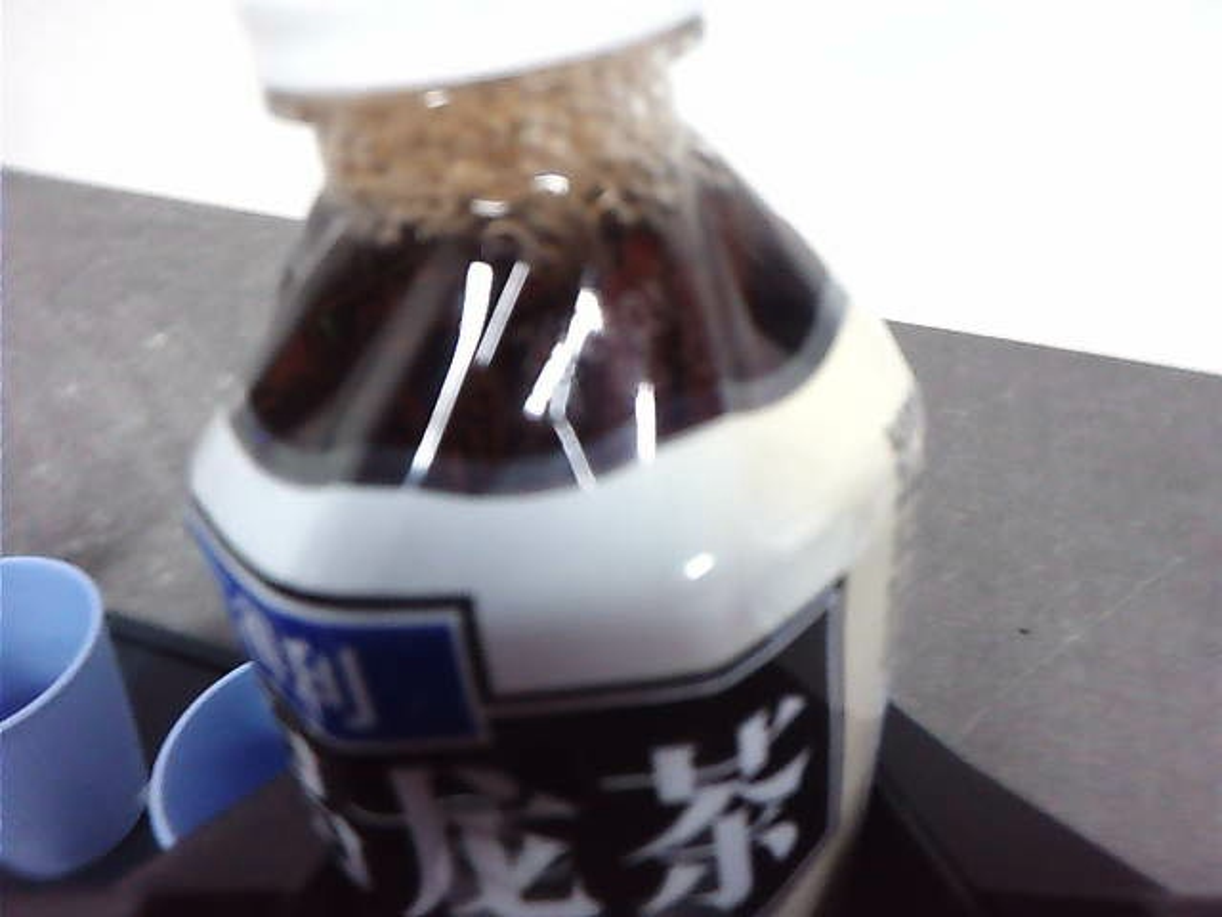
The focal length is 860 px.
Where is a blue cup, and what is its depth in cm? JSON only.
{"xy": [73, 774], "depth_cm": 29.7}
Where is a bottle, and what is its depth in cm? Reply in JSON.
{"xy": [554, 486], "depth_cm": 5.2}
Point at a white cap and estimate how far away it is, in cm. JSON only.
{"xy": [316, 46], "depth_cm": 5.4}
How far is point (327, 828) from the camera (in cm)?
7.2
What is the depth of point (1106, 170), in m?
0.543
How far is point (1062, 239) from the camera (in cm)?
57.8
